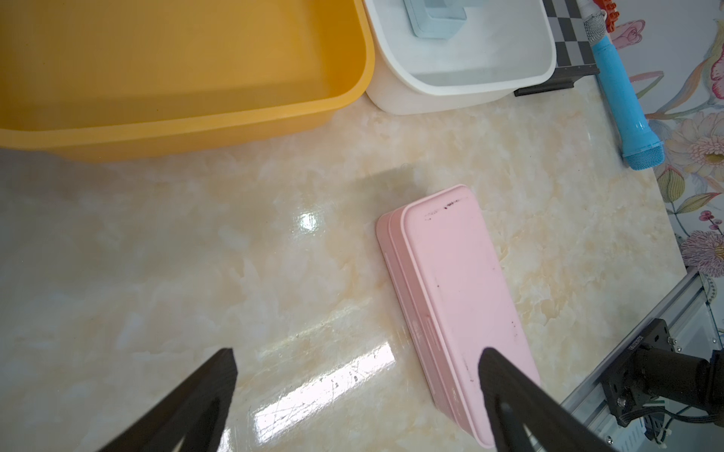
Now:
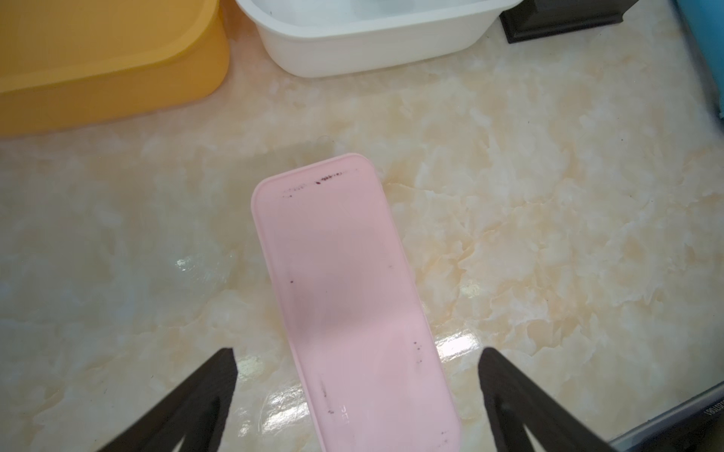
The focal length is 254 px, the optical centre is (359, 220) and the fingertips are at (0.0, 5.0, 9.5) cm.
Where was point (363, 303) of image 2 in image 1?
[482, 297]
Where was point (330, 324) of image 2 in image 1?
[465, 315]
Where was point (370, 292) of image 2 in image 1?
[484, 289]
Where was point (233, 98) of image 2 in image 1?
[333, 128]
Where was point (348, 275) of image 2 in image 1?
[471, 278]
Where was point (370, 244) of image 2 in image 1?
[481, 253]
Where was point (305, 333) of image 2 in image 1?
[450, 324]
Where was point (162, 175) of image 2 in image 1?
[279, 197]
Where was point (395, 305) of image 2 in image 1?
[499, 297]
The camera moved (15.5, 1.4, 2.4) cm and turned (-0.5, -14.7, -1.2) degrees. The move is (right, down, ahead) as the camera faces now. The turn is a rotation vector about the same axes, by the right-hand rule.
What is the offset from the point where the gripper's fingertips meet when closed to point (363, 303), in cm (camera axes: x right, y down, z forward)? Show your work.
Same point in image 1: (482, 297)
Lens distortion: small
With the camera's turn undone = (482, 297) rotated by (0.5, 14.7, 1.2) degrees = (574, 312)
Parallax in x = 574 - 363 = 211 px
Pixels from centre = 574 - 359 = 215 px
Depth = (focal length × move right - pixels from centre × move ahead) / parallax = (254 × 15.5 - 215 × 2.4) / 211 = (3937 - 516) / 211 = 3421 / 211 = 16.2 cm
Right of the camera ≈ 0.3 cm
Down from the camera ≈ 4.9 cm
From the fingertips = (right, down, depth) - fingertips = (0.3, 4.9, 16.2) - (0.0, 5.0, 9.5) = (0.3, -0.1, 6.7) cm
Between the fingers? no
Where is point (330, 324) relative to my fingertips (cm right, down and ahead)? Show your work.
Same point in image 1: (465, 315)
Lens distortion: small
With the camera's turn undone = (465, 315) rotated by (0.5, 14.7, 1.2) degrees = (550, 331)
Parallax in x = 550 - 330 = 220 px
Pixels from centre = 550 - 359 = 191 px
Depth = (focal length × move right - pixels from centre × move ahead) / parallax = (254 × 15.5 - 191 × 2.4) / 220 = (3937 - 458.4) / 220 = 3478.6 / 220 = 15.8 cm
Right of the camera ≈ -1.8 cm
Down from the camera ≈ 6.1 cm
From the fingertips = (right, down, depth) - fingertips = (-1.8, 6.1, 15.8) - (0.0, 5.0, 9.5) = (-1.8, 1.1, 6.3) cm
Between the fingers? no
